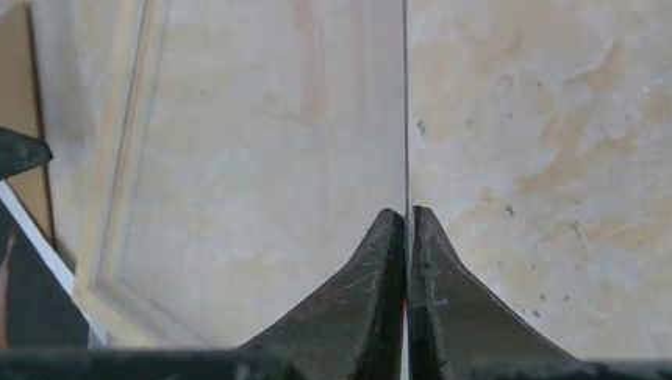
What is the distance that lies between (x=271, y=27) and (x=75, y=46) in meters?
0.20

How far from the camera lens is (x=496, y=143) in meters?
0.28

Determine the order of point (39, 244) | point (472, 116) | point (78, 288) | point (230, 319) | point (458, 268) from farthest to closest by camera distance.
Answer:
point (39, 244) > point (78, 288) > point (230, 319) > point (472, 116) > point (458, 268)

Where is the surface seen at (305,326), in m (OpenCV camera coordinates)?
(-0.003, 0.017, 0.087)

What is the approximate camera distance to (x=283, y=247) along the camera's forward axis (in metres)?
0.36

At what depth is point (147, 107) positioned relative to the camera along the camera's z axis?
0.44 meters

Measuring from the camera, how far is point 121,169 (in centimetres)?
46.3

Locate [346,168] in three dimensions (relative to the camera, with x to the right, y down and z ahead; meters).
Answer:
(0.006, -0.011, 0.333)

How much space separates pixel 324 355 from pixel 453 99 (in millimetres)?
227

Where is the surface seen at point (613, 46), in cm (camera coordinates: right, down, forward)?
(10.4, -5.4, 24.0)

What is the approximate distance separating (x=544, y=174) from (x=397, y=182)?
0.242 ft

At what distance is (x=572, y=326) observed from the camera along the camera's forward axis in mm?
258

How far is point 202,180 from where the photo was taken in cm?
40.8

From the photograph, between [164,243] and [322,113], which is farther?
[164,243]

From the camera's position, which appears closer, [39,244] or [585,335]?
[585,335]

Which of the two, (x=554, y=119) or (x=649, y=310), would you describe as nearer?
(x=649, y=310)

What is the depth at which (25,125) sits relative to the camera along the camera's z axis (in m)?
0.54

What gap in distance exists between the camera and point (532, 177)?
266mm

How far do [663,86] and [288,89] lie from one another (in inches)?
7.56

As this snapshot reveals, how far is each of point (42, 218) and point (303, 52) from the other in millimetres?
282

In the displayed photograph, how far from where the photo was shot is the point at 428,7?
0.967 ft

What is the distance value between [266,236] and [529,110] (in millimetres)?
167

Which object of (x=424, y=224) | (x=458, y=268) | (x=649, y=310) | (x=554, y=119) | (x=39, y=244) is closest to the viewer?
(x=458, y=268)
